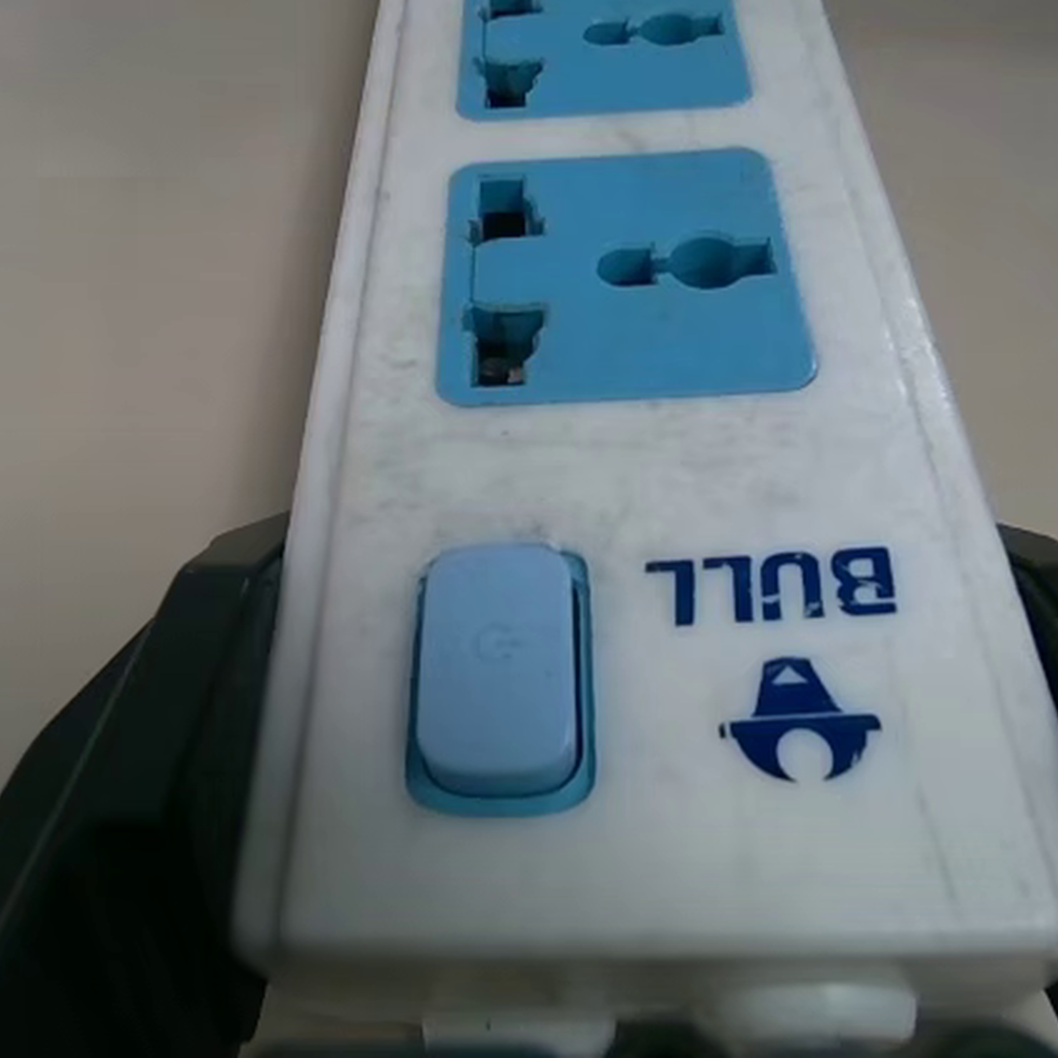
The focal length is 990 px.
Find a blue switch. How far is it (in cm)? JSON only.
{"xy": [501, 679], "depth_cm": 6.6}
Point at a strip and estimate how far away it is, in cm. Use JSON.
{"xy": [634, 283], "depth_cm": 9.5}
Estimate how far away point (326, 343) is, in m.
0.087
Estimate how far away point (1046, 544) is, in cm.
7.8
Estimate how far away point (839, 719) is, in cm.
6.6
